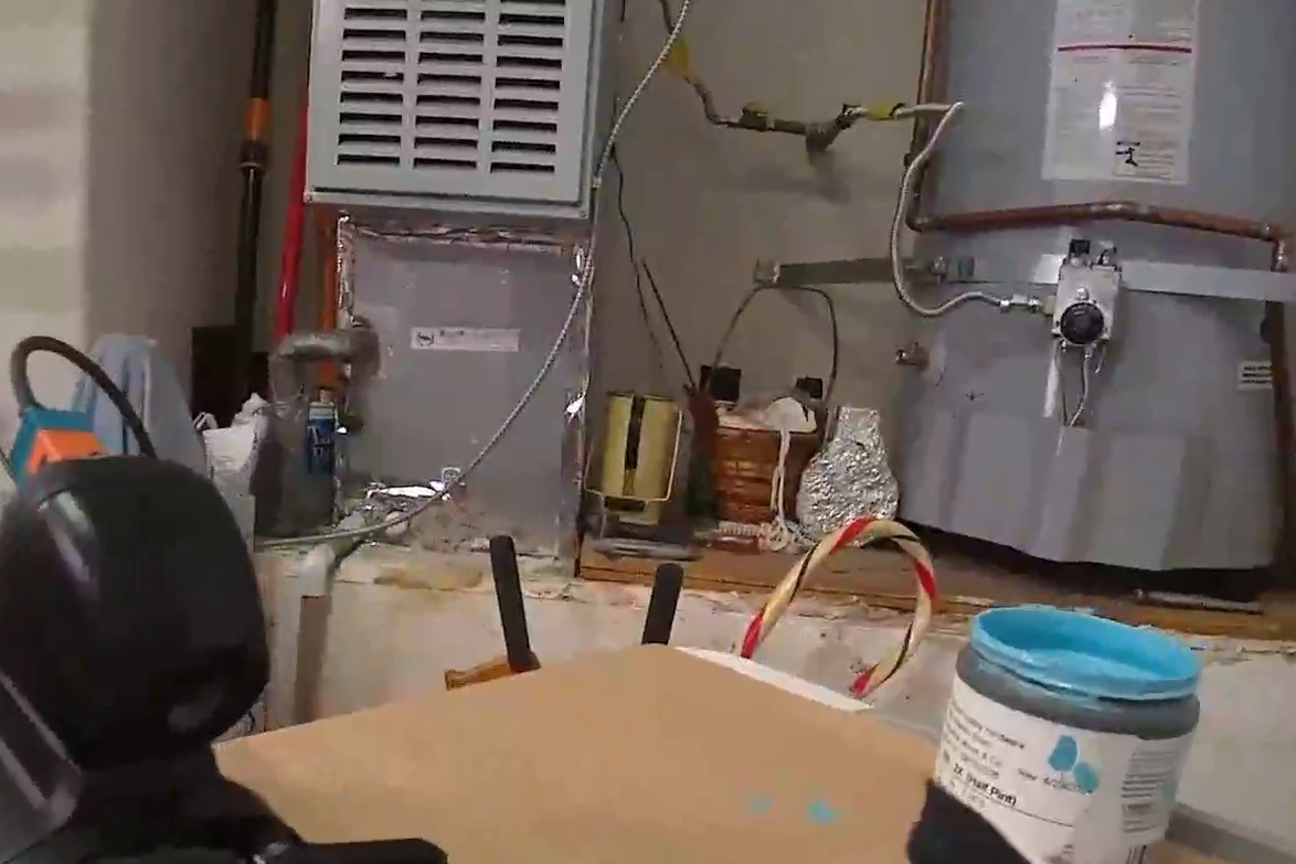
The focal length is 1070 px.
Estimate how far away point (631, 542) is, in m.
1.503
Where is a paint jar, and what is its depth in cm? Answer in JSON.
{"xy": [1076, 712], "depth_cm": 29.3}
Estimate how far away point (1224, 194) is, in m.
1.348
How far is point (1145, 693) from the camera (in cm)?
28.9
